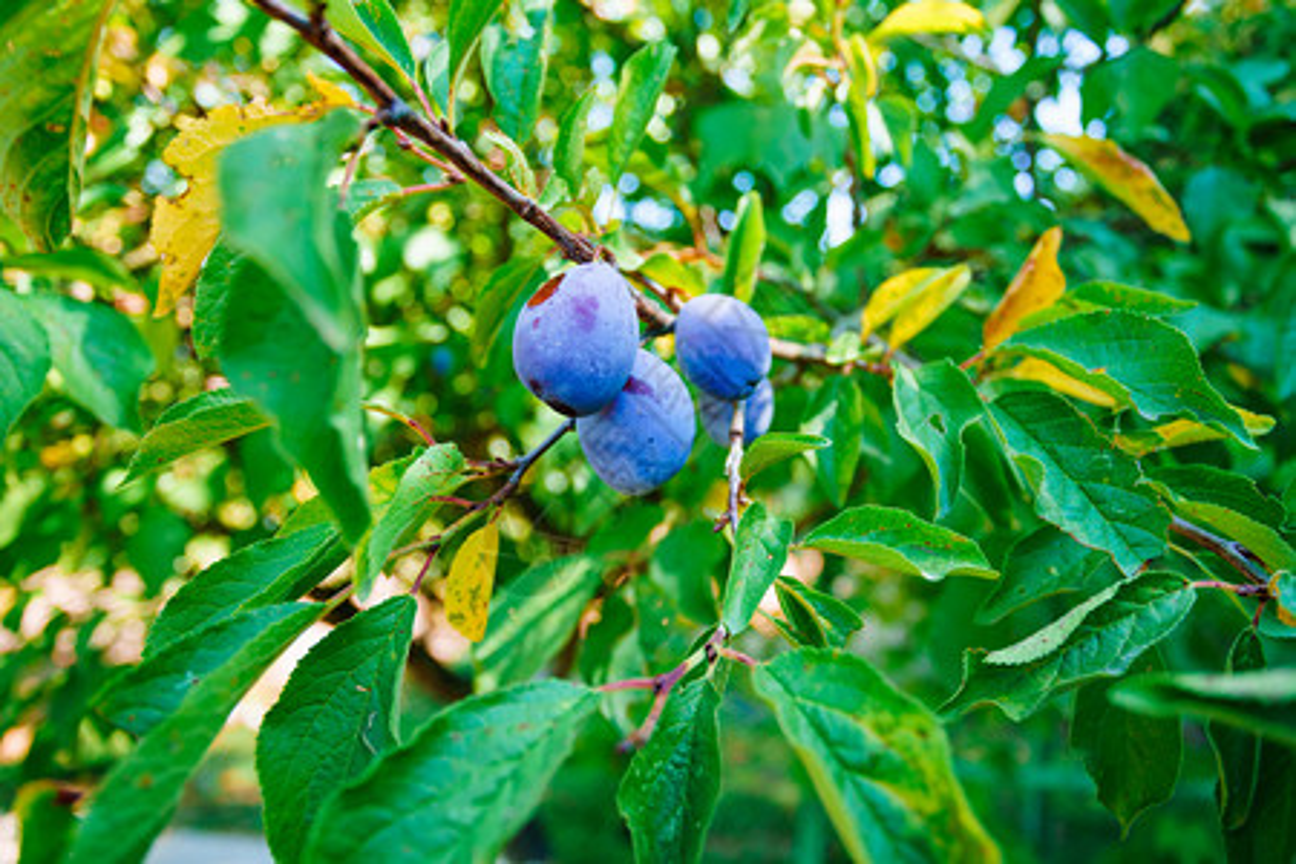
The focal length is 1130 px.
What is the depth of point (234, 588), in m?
0.276
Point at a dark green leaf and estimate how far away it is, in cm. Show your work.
Pixel: (1075, 646)
Endpoints: (943, 709), (1193, 591)
Span in pixels = √((1193 - 943)² + (709 - 591)²) = 276 px
Physical span ≈ 6.4 cm
Distance = focal length · physical span / span in pixels = 1130 · 6.4 / 276 = 26.2 cm
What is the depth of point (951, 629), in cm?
41.9
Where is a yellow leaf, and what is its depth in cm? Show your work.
Pixel: (200, 197)
Endpoints: (156, 312), (312, 79)
Span in pixels = √((312 - 156)² + (312 - 79)²) = 280 px
Physical span ≈ 6.7 cm
Distance = focal length · physical span / span in pixels = 1130 · 6.7 / 280 = 27.0 cm
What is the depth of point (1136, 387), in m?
0.310
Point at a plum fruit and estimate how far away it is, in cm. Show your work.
Pixel: (577, 341)
Endpoints: (557, 410), (600, 263)
Span in pixels = √((600 - 557)² + (410 - 263)²) = 153 px
Physical span ≈ 3.8 cm
Distance = focal length · physical span / span in pixels = 1130 · 3.8 / 153 = 28.1 cm
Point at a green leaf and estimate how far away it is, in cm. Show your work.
Pixel: (286, 326)
Endpoints: (272, 131), (347, 540)
Span in pixels = √((347 - 272)² + (540 - 131)²) = 416 px
Physical span ≈ 7.7 cm
Distance = focal length · physical span / span in pixels = 1130 · 7.7 / 416 = 20.9 cm
